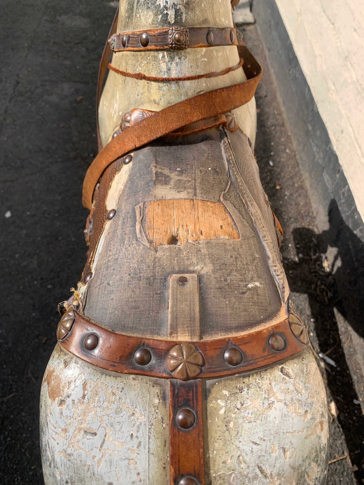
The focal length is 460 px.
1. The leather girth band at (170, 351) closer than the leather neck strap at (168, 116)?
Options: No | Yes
Yes
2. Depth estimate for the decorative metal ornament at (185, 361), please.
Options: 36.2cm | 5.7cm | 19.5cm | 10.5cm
36.2cm
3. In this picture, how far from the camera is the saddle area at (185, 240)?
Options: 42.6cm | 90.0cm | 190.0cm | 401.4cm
42.6cm
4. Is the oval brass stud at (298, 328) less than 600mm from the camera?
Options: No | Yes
Yes
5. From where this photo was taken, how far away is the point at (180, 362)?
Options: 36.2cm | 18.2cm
36.2cm
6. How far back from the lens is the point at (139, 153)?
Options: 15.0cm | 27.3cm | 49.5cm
49.5cm
